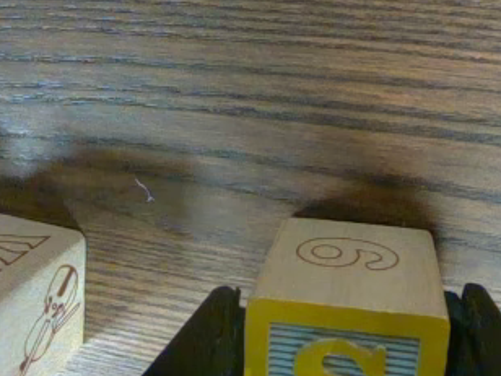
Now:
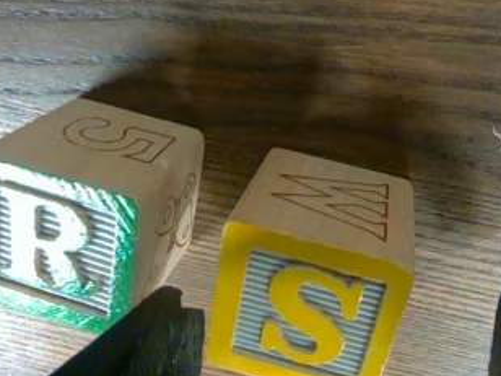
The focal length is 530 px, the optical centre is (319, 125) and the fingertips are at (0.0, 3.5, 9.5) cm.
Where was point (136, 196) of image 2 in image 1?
out of view
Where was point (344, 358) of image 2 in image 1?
out of view
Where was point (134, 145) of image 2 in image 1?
out of view
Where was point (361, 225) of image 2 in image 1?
out of view
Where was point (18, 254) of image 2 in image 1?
out of view
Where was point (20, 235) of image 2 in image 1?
out of view
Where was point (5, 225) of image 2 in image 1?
out of view
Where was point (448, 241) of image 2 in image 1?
[128, 289]
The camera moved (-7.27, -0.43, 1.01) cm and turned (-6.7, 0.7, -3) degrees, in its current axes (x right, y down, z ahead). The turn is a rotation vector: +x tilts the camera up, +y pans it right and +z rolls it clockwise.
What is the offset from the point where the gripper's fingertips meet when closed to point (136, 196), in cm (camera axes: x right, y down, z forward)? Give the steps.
Match in image 1: out of view, so can't triangulate
Depth by eye ≈ 8.4 cm
Right of the camera = (x − centre x) × depth ÷ focal length = (136 − 319) × 8.4 ÷ 530 = -2.9 cm
Down from the camera = (y − centre y) × depth ÷ focal length = (196 − 125) × 8.4 ÷ 530 = 1.1 cm
Offset = (right, down, depth) − fingertips = (-2.9, 1.1, 8.4) − (0.0, 3.5, 9.5) = (-2.9, -2.4, -1.1) cm
If I closed now, would that point be between the fingertips? no
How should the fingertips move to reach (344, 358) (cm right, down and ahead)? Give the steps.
Match in image 1: out of view, so can't triangulate
Depth by eye ≈ 8.7 cm
Right of the camera = (x − centre x) × depth ÷ focal length = (344 − 319) × 8.7 ÷ 530 = 0.4 cm
Down from the camera = (y − centre y) × depth ÷ focal length = (358 − 125) × 8.7 ÷ 530 = 3.8 cm
Offset = (right, down, depth) − fingertips = (0.4, 3.8, 8.7) − (0.0, 3.5, 9.5) = (0.4, 0.3, -0.8) cm
If I closed now, would that point be between the fingertips? yes
